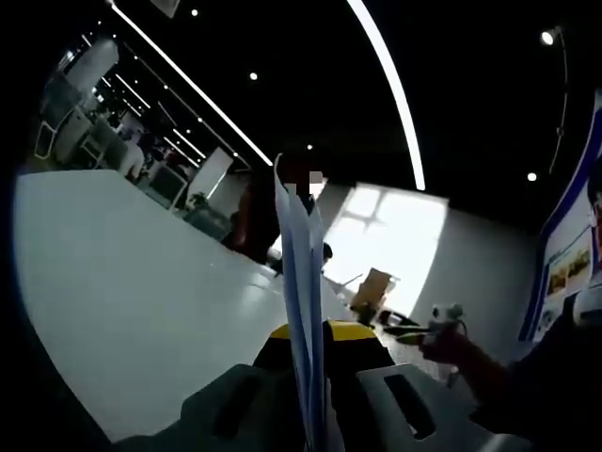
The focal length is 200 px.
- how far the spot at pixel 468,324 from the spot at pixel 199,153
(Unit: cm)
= 693
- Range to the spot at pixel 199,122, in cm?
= 426
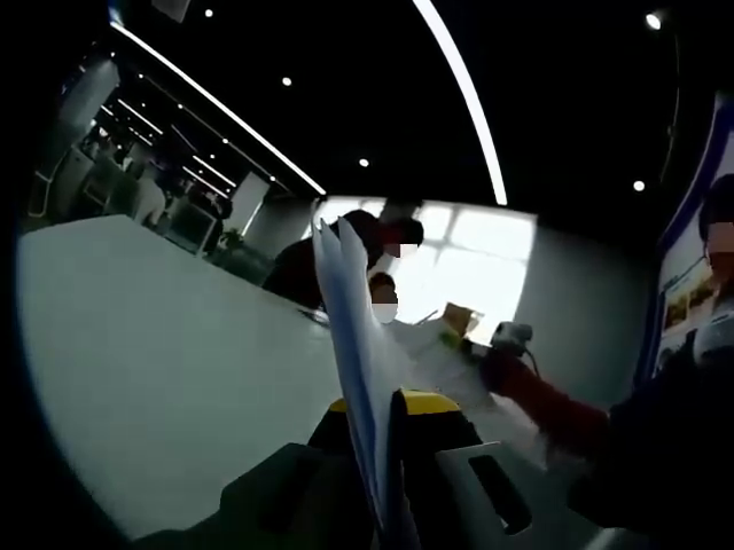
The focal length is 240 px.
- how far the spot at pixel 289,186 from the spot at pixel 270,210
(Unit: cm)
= 134
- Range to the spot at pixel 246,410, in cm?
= 15
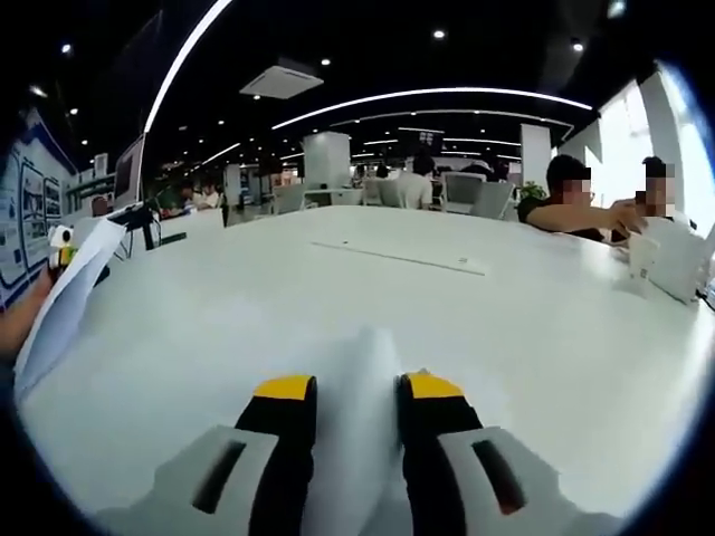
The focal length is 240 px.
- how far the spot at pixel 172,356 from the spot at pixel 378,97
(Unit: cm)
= 455
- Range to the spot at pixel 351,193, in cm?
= 342
